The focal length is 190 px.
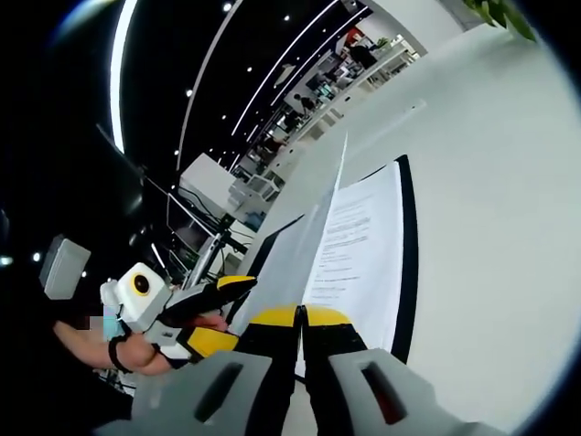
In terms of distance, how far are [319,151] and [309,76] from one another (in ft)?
17.31

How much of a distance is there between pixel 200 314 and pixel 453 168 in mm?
345

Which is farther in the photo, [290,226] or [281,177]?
[281,177]

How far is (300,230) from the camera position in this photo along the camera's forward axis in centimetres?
40.5

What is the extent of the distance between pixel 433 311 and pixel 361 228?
0.466 ft

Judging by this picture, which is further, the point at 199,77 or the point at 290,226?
the point at 199,77

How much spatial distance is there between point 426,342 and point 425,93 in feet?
1.58

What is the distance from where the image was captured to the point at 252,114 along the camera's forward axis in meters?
5.13

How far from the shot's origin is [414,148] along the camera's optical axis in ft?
0.79

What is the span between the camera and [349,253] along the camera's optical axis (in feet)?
0.72

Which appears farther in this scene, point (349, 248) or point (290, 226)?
point (290, 226)

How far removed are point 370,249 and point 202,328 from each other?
0.620ft

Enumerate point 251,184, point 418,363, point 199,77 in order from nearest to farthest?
1. point 418,363
2. point 199,77
3. point 251,184

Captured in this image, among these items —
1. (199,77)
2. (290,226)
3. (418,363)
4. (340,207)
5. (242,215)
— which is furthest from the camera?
(242,215)

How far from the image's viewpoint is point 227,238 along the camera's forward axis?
2.555 feet

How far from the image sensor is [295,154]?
8.880 feet

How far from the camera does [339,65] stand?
3.63 metres

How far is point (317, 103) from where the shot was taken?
4644mm

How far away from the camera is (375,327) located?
127 mm

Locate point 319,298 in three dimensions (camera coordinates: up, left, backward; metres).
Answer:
(-0.094, -0.034, -0.210)

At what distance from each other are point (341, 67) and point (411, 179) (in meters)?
5.22

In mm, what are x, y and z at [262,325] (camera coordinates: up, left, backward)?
(-49, 13, -78)

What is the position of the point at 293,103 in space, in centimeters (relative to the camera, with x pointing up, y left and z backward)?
(330.7, -5.2, -489.3)
